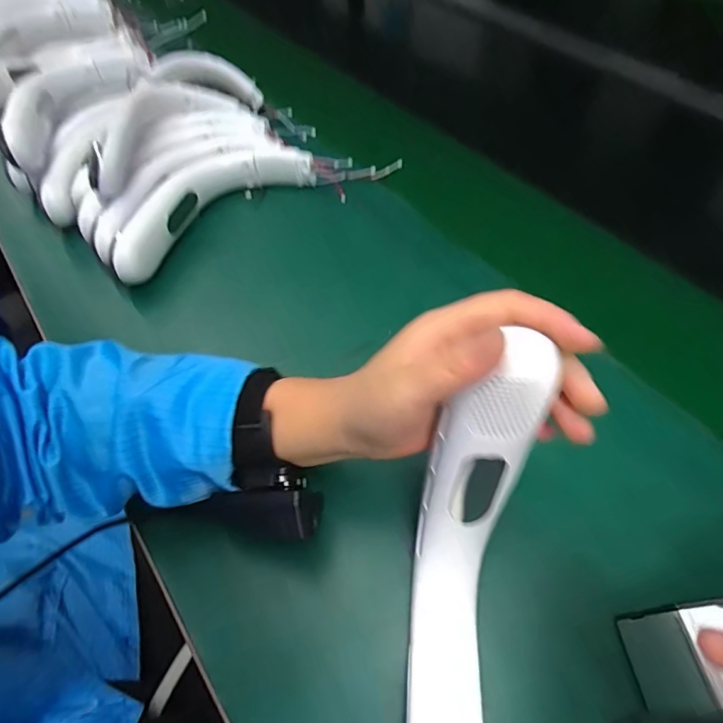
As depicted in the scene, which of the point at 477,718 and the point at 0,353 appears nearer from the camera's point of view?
the point at 477,718

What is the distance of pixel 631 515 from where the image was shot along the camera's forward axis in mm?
333

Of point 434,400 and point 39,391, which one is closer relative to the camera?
point 434,400

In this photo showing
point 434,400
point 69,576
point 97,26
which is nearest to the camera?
point 434,400

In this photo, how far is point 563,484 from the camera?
0.35 metres

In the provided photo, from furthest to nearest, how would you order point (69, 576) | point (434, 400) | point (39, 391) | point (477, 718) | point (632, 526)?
point (69, 576)
point (632, 526)
point (39, 391)
point (477, 718)
point (434, 400)

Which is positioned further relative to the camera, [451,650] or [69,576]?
[69,576]

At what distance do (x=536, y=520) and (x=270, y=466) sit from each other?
20.2 cm

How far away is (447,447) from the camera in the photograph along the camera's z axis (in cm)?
25.2

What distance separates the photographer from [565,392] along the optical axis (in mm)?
225

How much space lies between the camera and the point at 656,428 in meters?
0.36

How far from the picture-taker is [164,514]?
1.134ft

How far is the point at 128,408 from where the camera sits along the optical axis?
27.2 cm

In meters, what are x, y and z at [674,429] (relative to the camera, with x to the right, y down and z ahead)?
(0.240, 0.052, 0.354)

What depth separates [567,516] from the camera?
0.34m

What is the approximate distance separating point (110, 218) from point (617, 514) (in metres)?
0.52

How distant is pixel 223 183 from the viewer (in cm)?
52.9

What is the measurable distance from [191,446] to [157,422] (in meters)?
0.02

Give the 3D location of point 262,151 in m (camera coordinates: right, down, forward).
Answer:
(-0.114, -0.243, 0.535)

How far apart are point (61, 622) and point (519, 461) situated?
434 mm

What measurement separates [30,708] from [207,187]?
474mm

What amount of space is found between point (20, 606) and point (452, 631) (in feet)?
1.23

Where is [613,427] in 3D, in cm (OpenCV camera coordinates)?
(19.8, 5.2, 36.4)
